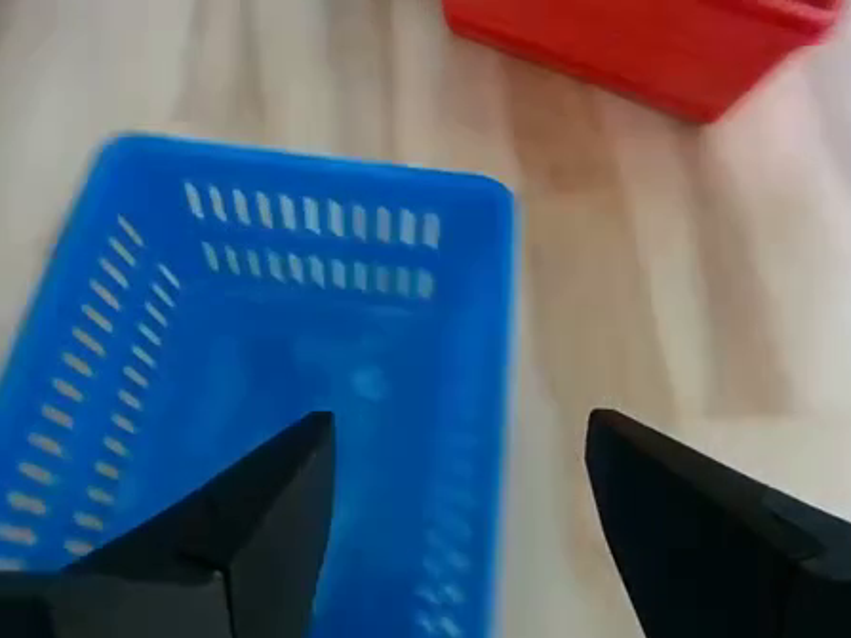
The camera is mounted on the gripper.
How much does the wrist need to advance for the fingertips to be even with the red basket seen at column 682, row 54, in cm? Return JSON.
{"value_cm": 16.1}
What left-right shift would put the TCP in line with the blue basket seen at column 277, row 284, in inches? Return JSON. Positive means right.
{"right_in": -2.3}
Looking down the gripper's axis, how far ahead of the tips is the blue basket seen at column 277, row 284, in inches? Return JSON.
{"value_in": 4.2}
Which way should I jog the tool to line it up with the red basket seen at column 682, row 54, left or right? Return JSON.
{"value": "right"}
